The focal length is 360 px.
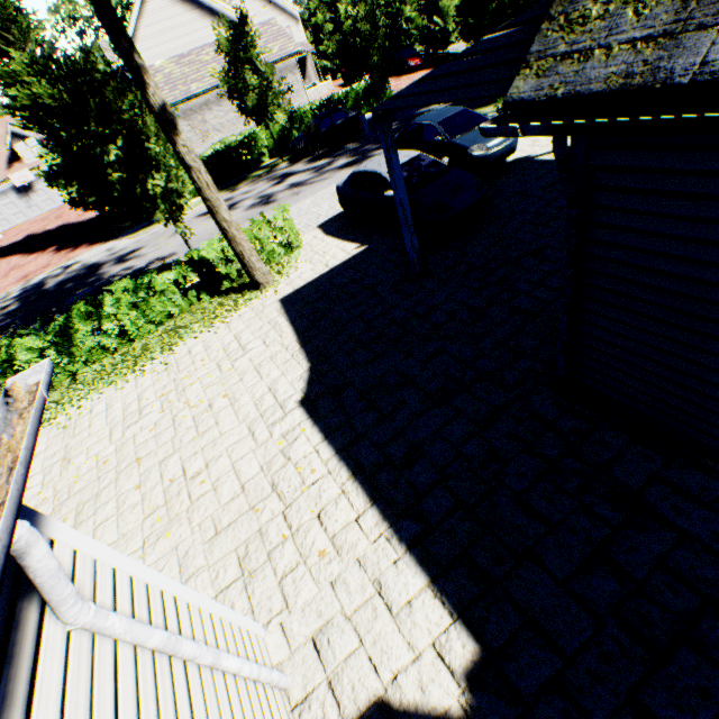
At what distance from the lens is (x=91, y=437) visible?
7.59 meters

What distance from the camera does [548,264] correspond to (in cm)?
702

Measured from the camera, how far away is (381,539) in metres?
4.22

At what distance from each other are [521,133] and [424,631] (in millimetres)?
4594

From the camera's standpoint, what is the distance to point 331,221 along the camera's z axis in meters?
12.6

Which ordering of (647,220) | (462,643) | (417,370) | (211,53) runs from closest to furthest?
1. (647,220)
2. (462,643)
3. (417,370)
4. (211,53)

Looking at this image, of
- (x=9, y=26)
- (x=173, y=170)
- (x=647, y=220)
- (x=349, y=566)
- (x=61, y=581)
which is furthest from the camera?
(x=9, y=26)

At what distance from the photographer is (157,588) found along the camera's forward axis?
2.76 m

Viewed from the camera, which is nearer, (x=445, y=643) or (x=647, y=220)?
(x=647, y=220)

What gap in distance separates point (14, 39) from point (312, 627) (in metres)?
28.9

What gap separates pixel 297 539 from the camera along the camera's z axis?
14.9 ft

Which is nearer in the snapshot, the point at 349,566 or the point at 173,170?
the point at 349,566

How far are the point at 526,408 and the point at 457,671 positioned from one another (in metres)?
3.04

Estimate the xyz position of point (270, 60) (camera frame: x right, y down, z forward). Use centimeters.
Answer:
(-634, -2126, 2553)

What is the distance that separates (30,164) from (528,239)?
46286mm

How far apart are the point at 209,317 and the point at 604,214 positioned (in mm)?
9191

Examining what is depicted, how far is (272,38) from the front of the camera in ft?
85.7

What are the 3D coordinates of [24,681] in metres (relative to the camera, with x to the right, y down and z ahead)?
(-1.45, 1.39, 1.56)

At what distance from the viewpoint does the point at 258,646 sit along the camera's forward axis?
11.9 ft

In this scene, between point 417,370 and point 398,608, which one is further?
point 417,370

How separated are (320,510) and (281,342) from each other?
4.21 metres

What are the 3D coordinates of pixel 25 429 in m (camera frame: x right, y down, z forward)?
(-1.91, 0.40, 2.05)

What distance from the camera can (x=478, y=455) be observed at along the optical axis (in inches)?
181
